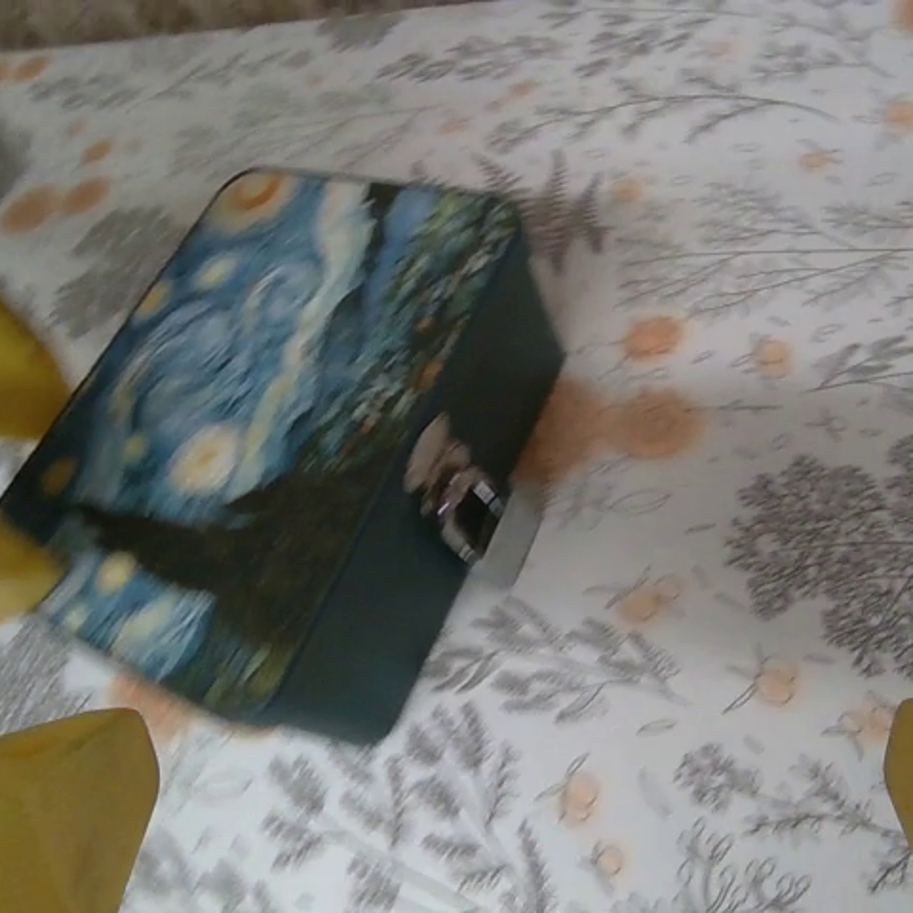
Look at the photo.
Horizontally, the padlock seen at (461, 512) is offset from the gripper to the left.
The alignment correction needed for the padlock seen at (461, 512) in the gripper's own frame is 1.6 cm left and 4.1 cm down.
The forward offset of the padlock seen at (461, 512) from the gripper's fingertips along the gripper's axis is 13.1 cm.
